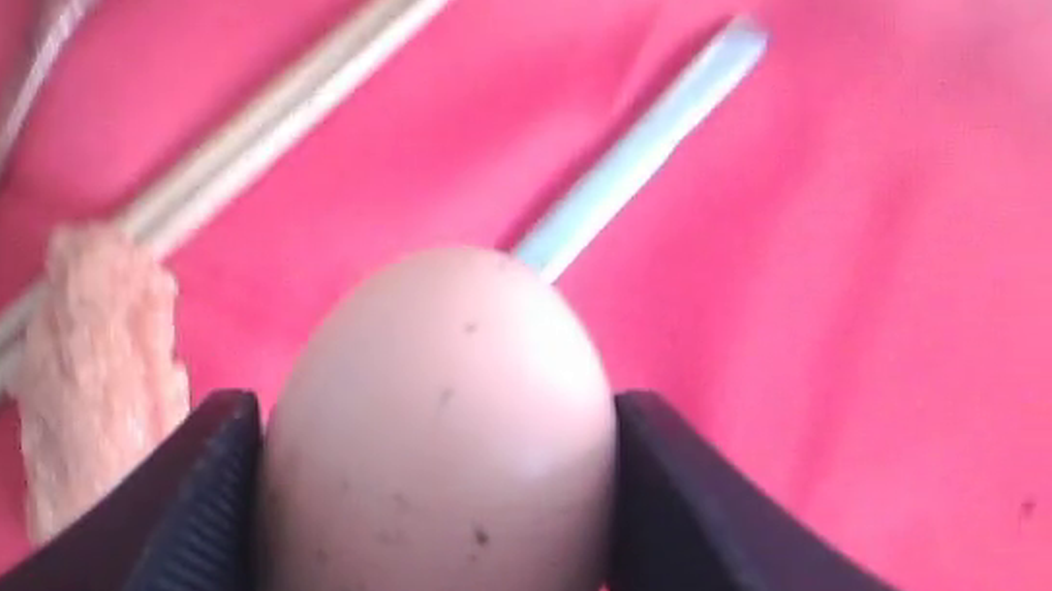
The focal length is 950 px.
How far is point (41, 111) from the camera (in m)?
0.23
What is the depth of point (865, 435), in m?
0.21
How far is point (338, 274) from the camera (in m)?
0.22
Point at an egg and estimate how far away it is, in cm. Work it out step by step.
Location: (438, 469)
Edge pixels: (260, 471), (615, 471)
Size in pixels = 615 - 260 = 355 px
True size ≈ 3.9 cm
Distance = focal length × true size / size in pixels = 950 × 3.9 / 355 = 10.4 cm
